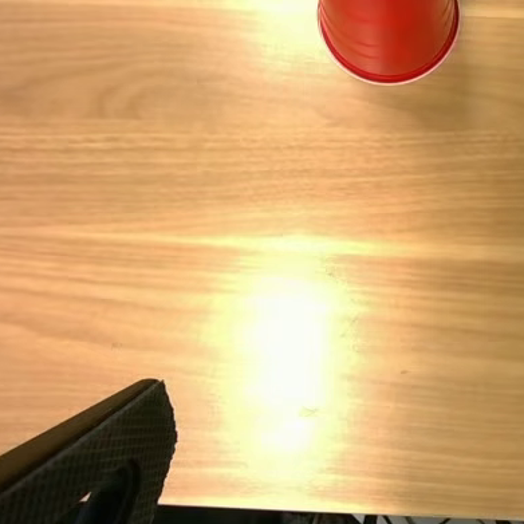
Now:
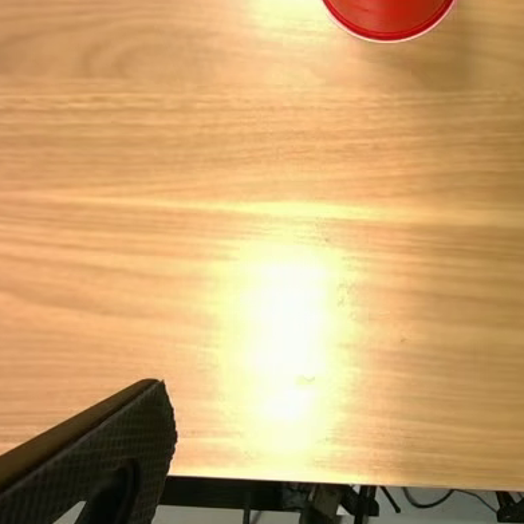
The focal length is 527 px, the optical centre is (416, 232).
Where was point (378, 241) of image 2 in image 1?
[380, 276]
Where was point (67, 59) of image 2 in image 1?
[83, 101]
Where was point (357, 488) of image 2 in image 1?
[360, 518]
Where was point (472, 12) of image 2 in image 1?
[470, 56]
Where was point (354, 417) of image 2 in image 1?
[356, 447]
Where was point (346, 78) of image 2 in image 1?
[349, 118]
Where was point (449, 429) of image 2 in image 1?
[450, 459]
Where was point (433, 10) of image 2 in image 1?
[433, 54]
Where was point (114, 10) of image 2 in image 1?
[128, 54]
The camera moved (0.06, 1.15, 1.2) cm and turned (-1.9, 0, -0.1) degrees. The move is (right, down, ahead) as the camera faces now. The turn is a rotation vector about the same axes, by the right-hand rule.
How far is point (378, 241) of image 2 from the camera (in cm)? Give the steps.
Match in image 1: (380, 276)
Lens distortion: small
Corrected for the turn = (380, 276) rotated by (1.9, 0, 0.1) degrees = (380, 258)
Shift in y = 258 - 241 = 17 px
Pixels from centre = 258 - 232 = 26 px
Depth = (focal length · move down - pixels from centre · move ahead) / shift = (527 · 1.15 - 26 · 1.2) / 17 = (606.05 - 31.2) / 17 = 574.85 / 17 = 33.8 cm
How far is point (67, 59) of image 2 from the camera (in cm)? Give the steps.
Match in image 1: (83, 101)
Lens distortion: small
Corrected for the turn = (83, 101) rotated by (1.9, 0, 0.1) degrees = (80, 82)
Shift in y = 82 - 59 = 23 px
Pixels from centre = 82 - 232 = -150 px
Depth = (focal length · move down - pixels from centre · move ahead) / shift = (527 · 1.15 - (-150) · 1.2) / 23 = (606.05 - (-180)) / 23 = 786.05 / 23 = 34.2 cm
